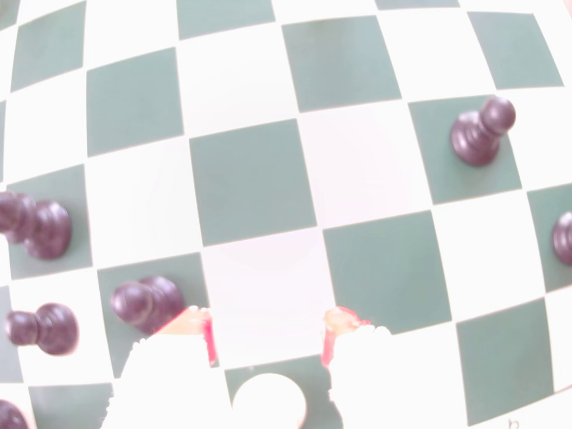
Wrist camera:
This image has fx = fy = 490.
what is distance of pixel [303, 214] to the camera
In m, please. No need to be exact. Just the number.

0.16

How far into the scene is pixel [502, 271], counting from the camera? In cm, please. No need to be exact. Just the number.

16

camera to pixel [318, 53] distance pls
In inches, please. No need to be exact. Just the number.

7

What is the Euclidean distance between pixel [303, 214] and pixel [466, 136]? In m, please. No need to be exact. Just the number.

0.06

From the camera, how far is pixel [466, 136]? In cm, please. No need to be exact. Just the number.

16

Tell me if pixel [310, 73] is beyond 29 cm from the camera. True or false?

false

